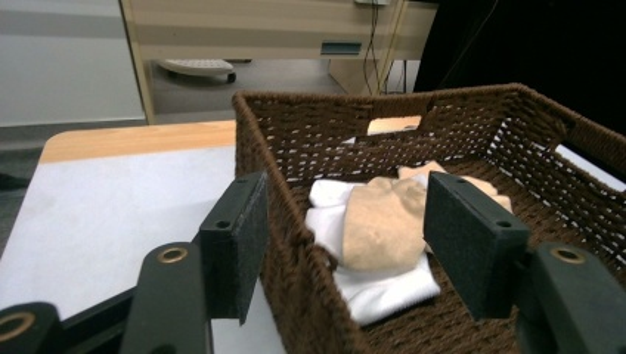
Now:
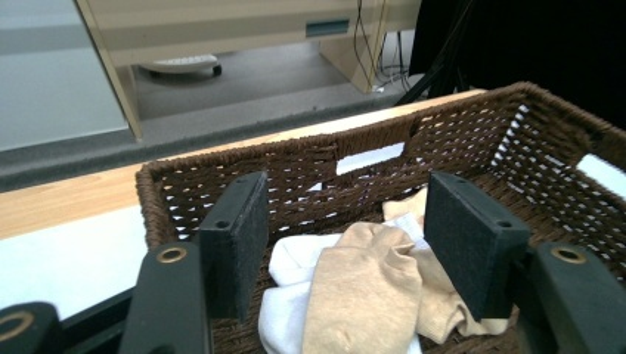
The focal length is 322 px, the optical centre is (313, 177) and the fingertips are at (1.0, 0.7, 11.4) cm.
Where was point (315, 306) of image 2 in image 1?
[349, 218]
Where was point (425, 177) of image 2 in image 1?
[434, 152]
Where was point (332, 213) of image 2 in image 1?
[358, 170]
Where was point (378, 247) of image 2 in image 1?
[397, 190]
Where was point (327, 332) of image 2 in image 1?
[362, 231]
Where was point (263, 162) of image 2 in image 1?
[318, 108]
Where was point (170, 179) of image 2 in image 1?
[252, 107]
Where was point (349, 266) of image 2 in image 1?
[376, 196]
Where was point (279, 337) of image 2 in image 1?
[323, 237]
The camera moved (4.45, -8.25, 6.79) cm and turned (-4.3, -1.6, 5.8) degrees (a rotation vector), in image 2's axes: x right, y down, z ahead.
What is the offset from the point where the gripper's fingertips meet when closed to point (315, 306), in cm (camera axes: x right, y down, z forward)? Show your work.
In image 1: (349, 218)
Lens distortion: small
With the camera's turn undone = (349, 218) rotated by (4.3, 1.6, -5.8) degrees = (361, 189)
Shift in y = 189 - 306 = -117 px
Pixels from centre = 189 - 177 = 12 px
Depth = (focal length * move down - pixels from centre * move ahead) / shift = (322 * (-8.25) - 12 * 6.79) / (-117) = (-2656.5 - 81.48) / (-117) = -2737.98 / (-117) = 23.4 cm
Right of the camera = (x - centre x) * depth / focal length = (315 - 313) * 23.4 / 322 = 0.1 cm
Down from the camera = (y - centre y) * depth / focal length = (306 - 177) * 23.4 / 322 = 9.4 cm
Offset = (right, down, depth) - fingertips = (0.1, 9.4, 23.4) - (1.0, 0.7, 11.4) = (-0.9, 8.7, 12.0) cm
Would the fingertips close on that exact spot? no
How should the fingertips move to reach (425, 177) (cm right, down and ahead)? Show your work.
In image 1: (434, 152)
Lens distortion: small
With the camera's turn undone = (434, 152) rotated by (4.3, 1.6, -5.8) degrees = (441, 114)
Shift in y = 114 - 177 = -63 px
Pixels from centre = 114 - 177 = -63 px
Depth = (focal length * move down - pixels from centre * move ahead) / shift = (322 * (-8.25) - (-63) * 6.79) / (-63) = (-2656.5 - (-427.77)) / (-63) = -2228.73 / (-63) = 35.4 cm
Right of the camera = (x - centre x) * depth / focal length = (425 - 313) * 35.4 / 322 = 12.3 cm
Down from the camera = (y - centre y) * depth / focal length = (177 - 177) * 35.4 / 322 = 0.0 cm
Offset = (right, down, depth) - fingertips = (12.3, 0.0, 35.4) - (1.0, 0.7, 11.4) = (11.3, -0.7, 24.0) cm
Would the fingertips close on that exact spot? no
